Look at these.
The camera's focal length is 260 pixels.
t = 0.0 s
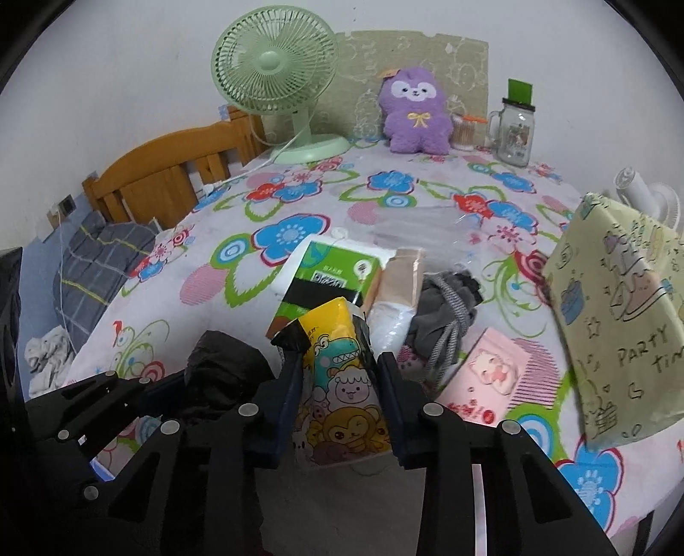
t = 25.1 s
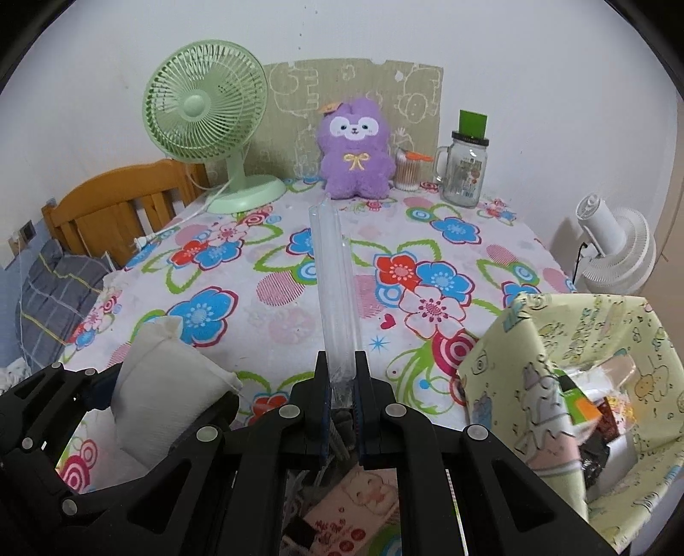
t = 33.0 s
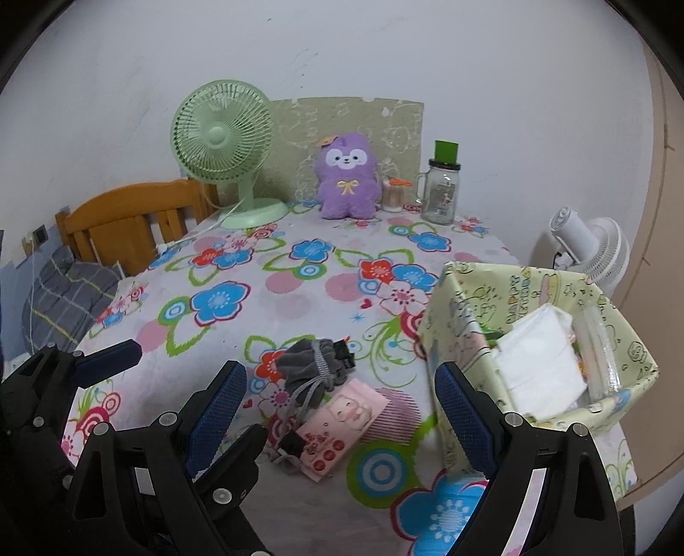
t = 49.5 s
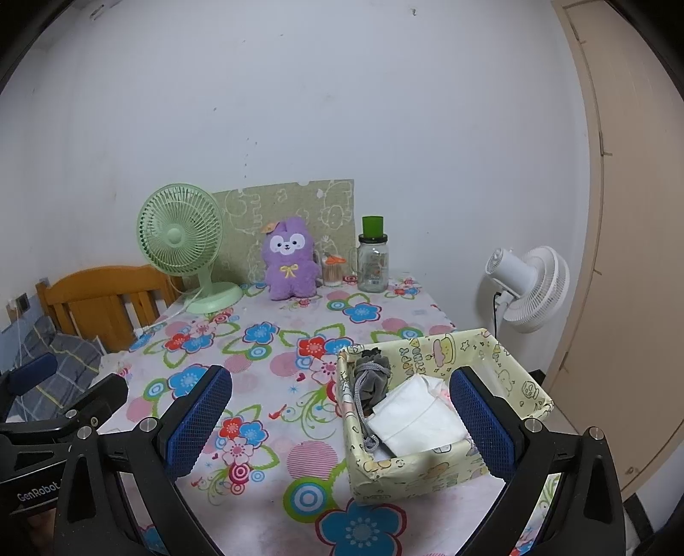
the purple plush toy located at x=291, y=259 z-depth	639 millimetres
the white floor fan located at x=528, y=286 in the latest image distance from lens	645 millimetres
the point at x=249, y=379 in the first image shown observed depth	129 millimetres
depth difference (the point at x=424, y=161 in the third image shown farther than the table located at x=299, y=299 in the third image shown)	269 millimetres
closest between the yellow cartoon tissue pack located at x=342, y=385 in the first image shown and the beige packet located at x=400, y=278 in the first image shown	the yellow cartoon tissue pack
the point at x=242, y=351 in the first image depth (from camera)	135 millimetres
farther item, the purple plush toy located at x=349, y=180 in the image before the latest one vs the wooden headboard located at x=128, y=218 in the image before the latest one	the wooden headboard
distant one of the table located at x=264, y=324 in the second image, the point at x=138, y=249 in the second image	the point at x=138, y=249 in the second image
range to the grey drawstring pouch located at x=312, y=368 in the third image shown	209 millimetres
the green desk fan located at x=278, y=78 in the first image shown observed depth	307 millimetres
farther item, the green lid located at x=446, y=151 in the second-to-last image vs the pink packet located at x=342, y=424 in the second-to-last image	the green lid
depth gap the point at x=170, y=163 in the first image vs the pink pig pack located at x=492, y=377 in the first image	488 millimetres
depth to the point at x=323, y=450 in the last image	269 millimetres
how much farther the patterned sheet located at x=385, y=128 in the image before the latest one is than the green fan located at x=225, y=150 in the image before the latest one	159 millimetres
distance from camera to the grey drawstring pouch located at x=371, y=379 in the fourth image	236 millimetres
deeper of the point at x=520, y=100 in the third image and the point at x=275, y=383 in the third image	the point at x=520, y=100 in the third image
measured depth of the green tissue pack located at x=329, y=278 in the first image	158 millimetres
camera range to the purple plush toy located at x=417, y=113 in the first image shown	398 millimetres
